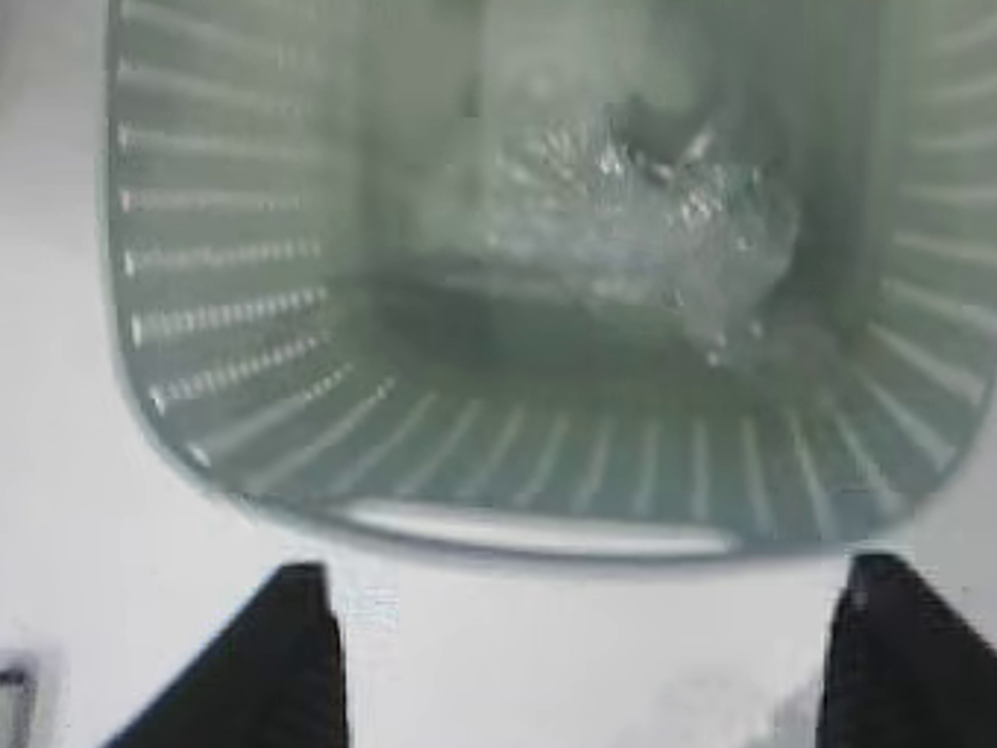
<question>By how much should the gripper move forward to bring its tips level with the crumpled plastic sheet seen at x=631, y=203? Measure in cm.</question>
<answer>16.0</answer>
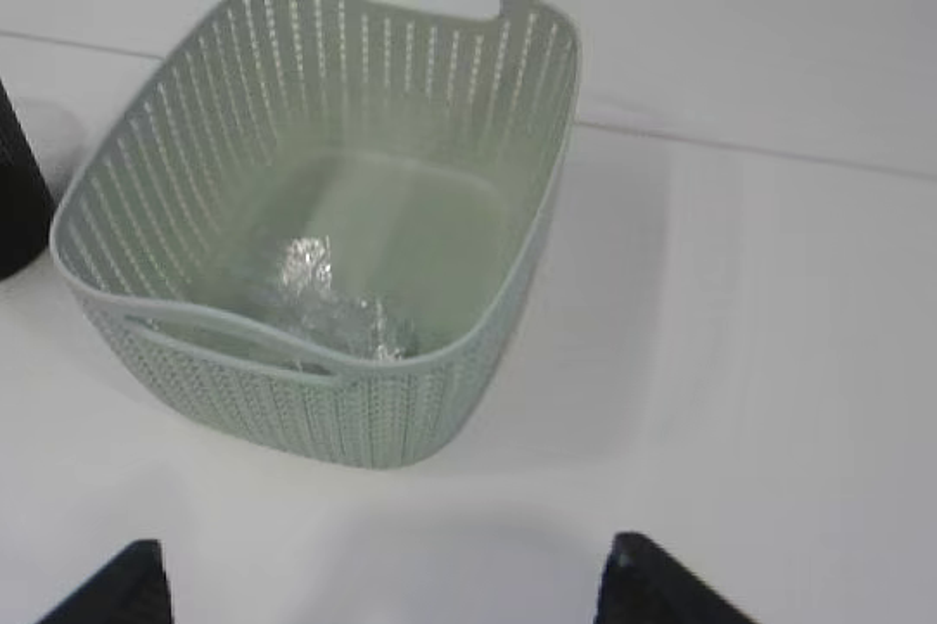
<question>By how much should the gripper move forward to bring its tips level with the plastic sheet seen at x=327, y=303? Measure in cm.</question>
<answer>20.2</answer>
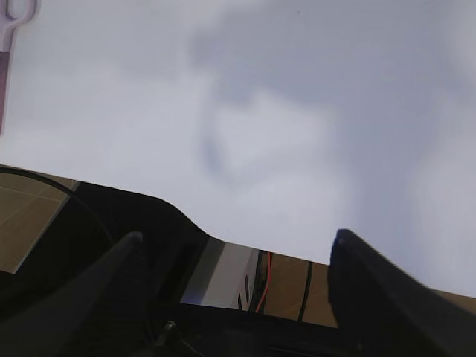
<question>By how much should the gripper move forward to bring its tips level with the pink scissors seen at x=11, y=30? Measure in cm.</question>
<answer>18.4</answer>
